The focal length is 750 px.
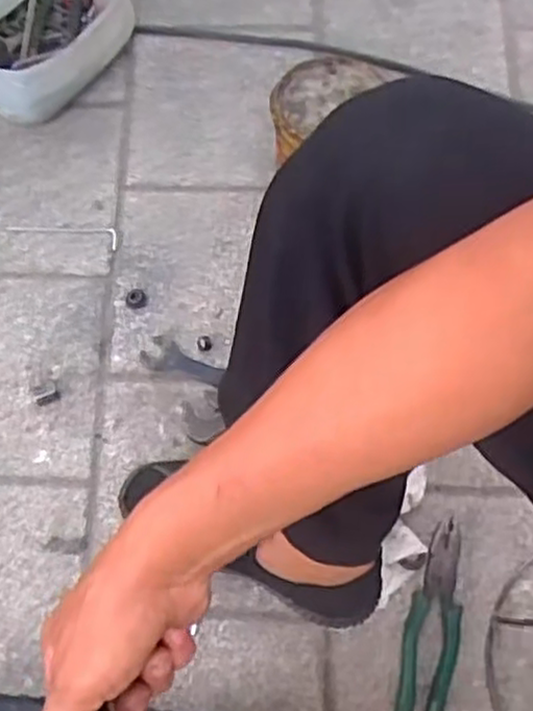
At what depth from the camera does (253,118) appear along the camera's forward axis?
939mm

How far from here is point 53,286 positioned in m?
0.861

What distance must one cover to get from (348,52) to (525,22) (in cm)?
24.5

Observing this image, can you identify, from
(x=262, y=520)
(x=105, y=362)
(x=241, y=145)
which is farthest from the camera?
(x=241, y=145)

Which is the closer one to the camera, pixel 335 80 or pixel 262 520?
pixel 262 520

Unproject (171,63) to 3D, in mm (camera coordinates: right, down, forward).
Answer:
(-124, -376, 962)

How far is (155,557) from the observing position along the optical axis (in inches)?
15.01

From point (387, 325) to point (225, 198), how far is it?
1.992 feet

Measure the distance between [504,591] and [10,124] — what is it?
770 millimetres

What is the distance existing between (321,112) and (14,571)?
1.944 feet

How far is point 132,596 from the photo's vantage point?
381 millimetres

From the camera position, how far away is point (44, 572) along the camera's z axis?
2.464 feet

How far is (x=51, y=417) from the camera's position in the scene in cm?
80.7

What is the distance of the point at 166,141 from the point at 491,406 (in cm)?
68.7

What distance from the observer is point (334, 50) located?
98.7 cm

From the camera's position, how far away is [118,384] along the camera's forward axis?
82.8 cm

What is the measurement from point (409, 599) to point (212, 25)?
29.24 inches

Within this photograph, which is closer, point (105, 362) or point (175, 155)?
point (105, 362)

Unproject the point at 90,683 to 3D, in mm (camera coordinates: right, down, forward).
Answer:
(-91, 168, 373)

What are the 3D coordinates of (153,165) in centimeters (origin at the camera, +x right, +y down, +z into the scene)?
(-14.1, -23.5, 91.9)

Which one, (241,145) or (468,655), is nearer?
(468,655)

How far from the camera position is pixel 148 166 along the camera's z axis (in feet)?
3.007

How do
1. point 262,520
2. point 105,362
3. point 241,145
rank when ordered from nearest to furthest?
point 262,520 < point 105,362 < point 241,145
